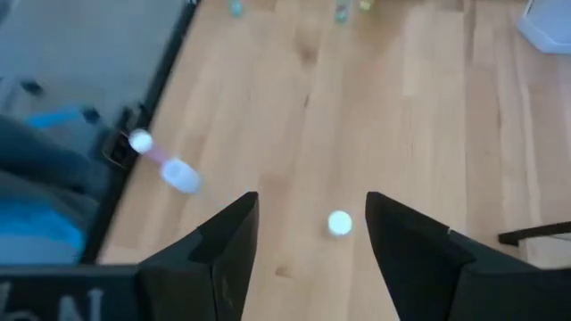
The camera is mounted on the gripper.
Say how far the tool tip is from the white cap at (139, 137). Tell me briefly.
That's about 337 millimeters.
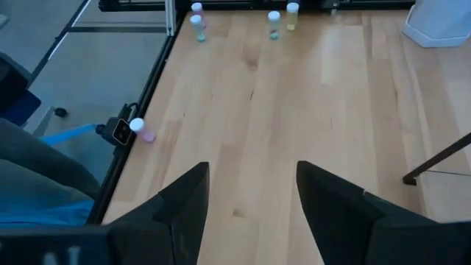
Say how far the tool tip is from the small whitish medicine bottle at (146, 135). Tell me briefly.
That's about 411 millimeters.
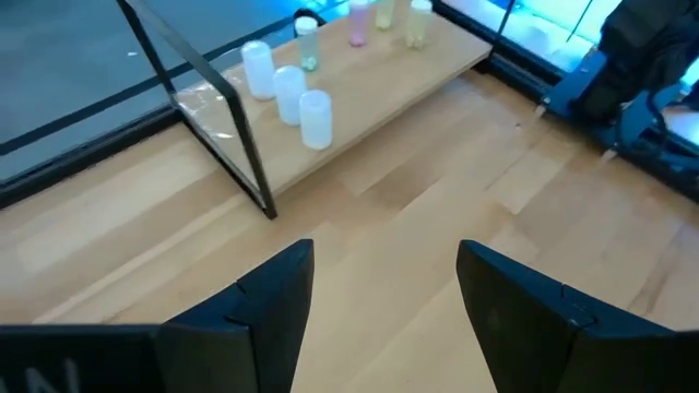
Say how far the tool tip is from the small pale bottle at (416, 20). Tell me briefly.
That's about 448 millimeters.
